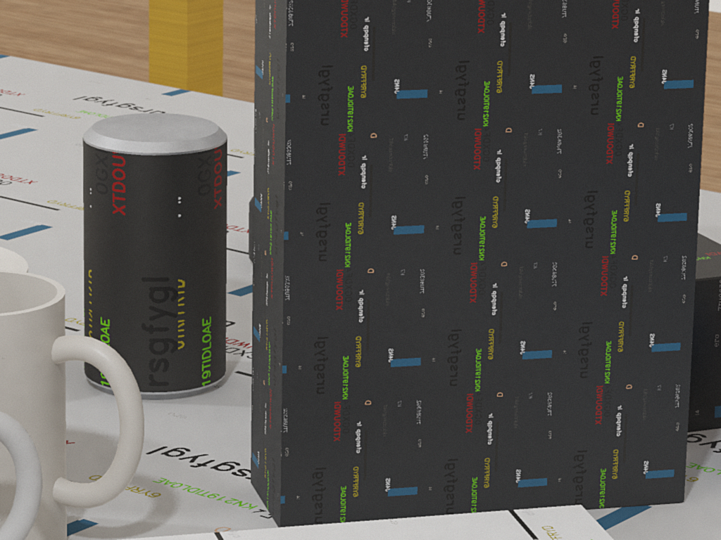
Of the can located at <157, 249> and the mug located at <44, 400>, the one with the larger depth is the can.
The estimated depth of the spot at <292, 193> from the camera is 1.2 metres.
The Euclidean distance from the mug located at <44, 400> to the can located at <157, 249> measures 0.2 metres.
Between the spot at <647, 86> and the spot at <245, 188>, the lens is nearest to the spot at <647, 86>.
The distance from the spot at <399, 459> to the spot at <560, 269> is 0.1 metres.
